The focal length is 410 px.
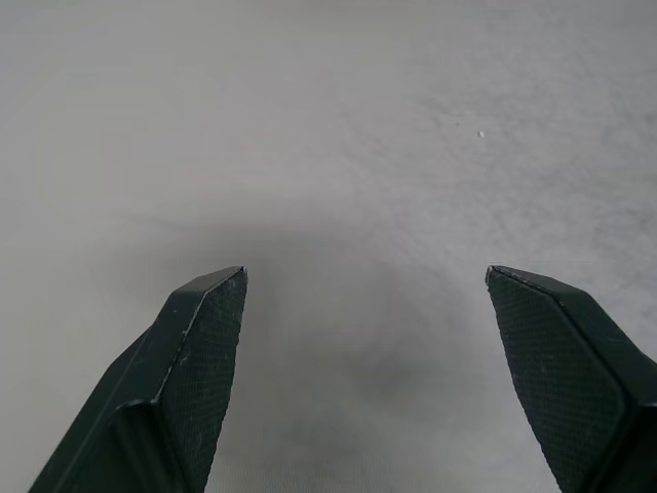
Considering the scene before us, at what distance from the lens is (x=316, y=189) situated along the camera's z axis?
0.18 meters

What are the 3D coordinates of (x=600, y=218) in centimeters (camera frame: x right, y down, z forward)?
(10.8, -1.2, 16.0)

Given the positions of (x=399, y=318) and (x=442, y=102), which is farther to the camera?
(x=442, y=102)

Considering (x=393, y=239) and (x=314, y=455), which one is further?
(x=393, y=239)

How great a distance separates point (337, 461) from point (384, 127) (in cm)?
14.7

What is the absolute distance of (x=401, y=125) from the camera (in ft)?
0.64

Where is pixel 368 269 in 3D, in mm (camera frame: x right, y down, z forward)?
(15, 8, 158)

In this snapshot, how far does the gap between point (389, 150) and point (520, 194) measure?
0.198 ft

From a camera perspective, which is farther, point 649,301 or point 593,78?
point 593,78

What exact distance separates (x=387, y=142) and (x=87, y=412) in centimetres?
16.6

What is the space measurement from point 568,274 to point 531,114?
0.276 feet

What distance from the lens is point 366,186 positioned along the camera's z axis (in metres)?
0.18

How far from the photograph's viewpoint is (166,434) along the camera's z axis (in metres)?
0.06

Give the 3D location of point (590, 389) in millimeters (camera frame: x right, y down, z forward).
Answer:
(41, 22, 62)

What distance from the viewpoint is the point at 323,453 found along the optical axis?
120 millimetres

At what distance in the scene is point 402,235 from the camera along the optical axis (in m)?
0.16

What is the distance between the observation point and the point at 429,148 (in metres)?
0.19

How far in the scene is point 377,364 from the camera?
0.445 ft

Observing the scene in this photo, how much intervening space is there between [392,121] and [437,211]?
57 mm

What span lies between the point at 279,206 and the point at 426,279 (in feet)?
0.23

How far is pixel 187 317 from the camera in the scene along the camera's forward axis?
0.225 feet
